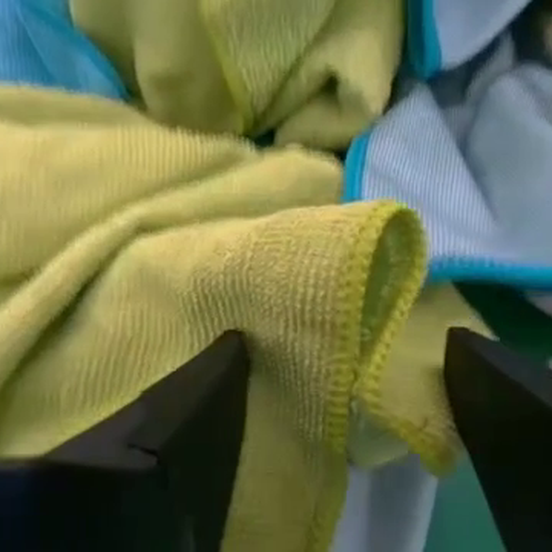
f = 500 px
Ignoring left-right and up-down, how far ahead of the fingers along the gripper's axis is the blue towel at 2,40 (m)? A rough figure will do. 0.13 m
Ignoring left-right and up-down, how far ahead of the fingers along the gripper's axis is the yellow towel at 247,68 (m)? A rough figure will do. 0.09 m
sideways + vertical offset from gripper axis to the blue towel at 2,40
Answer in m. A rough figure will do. 0.13 m left, 0.08 m up
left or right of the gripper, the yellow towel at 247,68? left
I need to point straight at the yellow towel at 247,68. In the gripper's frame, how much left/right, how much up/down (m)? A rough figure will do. 0.03 m left, 0.06 m up
